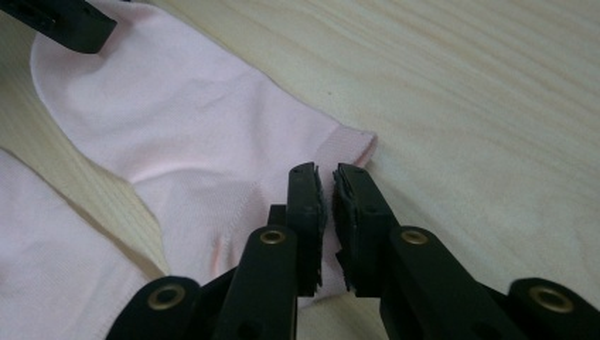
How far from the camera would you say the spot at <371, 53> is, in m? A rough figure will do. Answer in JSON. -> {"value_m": 0.14}
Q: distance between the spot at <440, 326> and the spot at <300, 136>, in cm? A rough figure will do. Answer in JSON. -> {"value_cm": 8}
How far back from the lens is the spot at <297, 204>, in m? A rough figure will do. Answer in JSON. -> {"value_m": 0.07}
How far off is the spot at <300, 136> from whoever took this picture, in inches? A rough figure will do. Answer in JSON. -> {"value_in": 5}
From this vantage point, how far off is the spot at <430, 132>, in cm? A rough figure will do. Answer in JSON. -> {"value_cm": 13}
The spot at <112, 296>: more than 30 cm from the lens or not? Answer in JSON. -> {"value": false}
